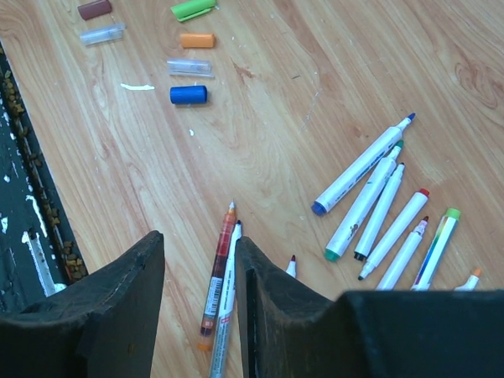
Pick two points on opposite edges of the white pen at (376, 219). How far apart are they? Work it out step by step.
Real size: about 8.4 cm
Opposite edges: (357, 260), (403, 163)
Apparent size = sqrt((403 - 357)^2 + (260 - 163)^2) = 107 px
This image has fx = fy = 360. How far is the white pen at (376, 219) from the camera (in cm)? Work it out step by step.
Depth = focal length * real size / apparent size = 360 * 8.4 / 107 = 28.3 cm
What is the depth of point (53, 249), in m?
0.330
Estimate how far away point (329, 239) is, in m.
0.287
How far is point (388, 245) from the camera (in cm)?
27.3
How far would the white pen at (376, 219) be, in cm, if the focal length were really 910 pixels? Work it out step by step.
Depth = focal length * real size / apparent size = 910 * 8.4 / 107 = 71.4 cm
